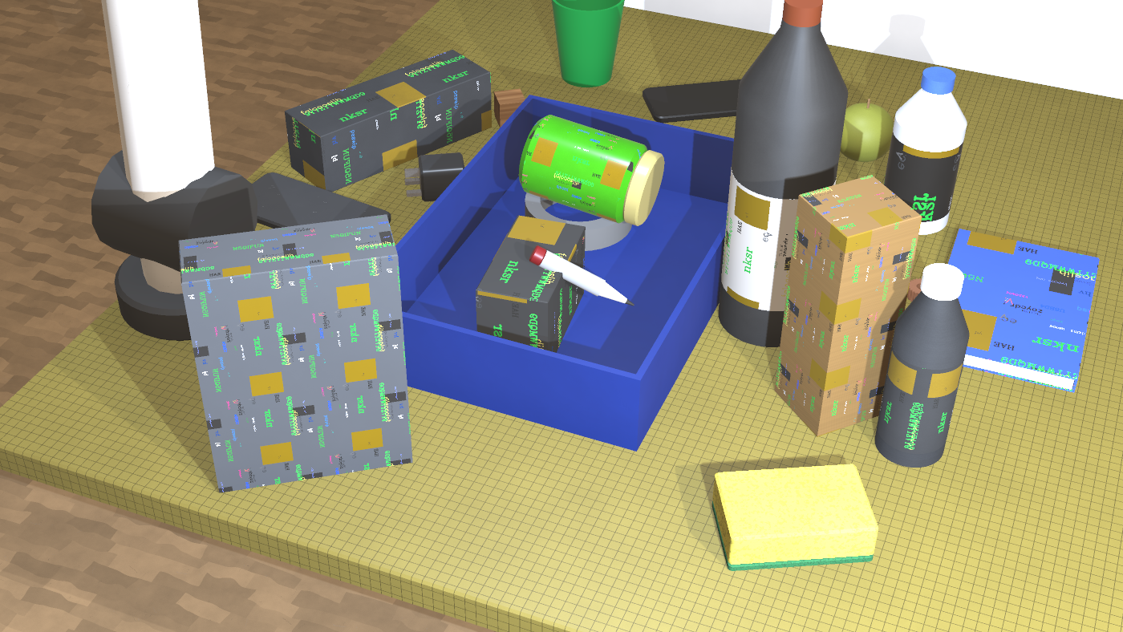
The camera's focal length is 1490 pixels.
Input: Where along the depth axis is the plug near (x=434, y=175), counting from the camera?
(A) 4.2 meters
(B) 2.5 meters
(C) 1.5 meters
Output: C
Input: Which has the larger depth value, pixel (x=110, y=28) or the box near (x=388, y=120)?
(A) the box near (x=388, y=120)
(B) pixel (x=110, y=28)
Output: A
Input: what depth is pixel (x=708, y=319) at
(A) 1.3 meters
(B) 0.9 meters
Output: A
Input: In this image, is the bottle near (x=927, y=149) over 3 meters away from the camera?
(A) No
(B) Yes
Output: A
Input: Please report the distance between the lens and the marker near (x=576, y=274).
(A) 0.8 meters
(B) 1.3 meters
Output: B
